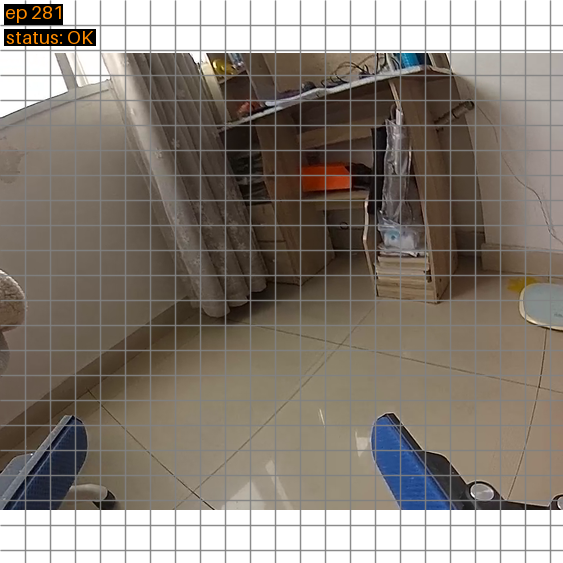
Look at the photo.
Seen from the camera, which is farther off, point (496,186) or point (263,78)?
point (263,78)

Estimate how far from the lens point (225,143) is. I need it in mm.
1400

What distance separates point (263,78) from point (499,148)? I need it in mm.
1053

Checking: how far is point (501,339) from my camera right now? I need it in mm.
821

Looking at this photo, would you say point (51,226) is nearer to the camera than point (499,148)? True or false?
False.

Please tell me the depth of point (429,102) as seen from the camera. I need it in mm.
1039

